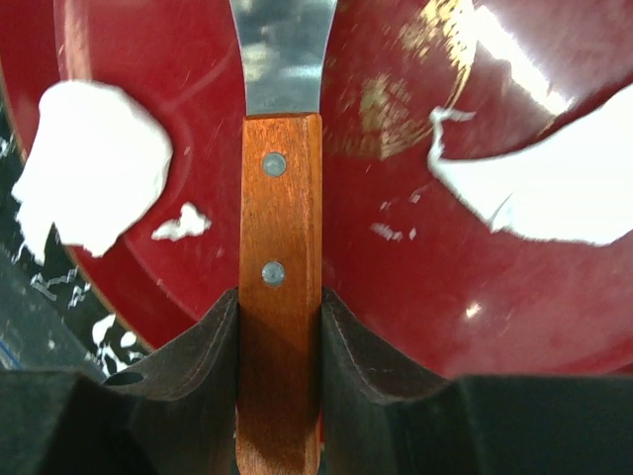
depth from camera for the spot at (504, 156)
Give it in cm. No need to be exact. 14
Please tell me the depth of the spot at (524, 32) as seen from the camera. Give it in cm. No need to be exact. 13
What distance separates the spot at (508, 36) from the spot at (320, 411), in cm? No need to be exact. 12
What's the camera depth reading for the spot at (559, 102), in cm? No need to be exact. 14
What is the depth value of the spot at (157, 23), in cm? No need to be exact. 17
Farther one, the spot at (320, 411) or the spot at (508, 36)? spot at (508, 36)
dist the spot at (559, 102) to the spot at (293, 368), in cm? No need to be exact. 11
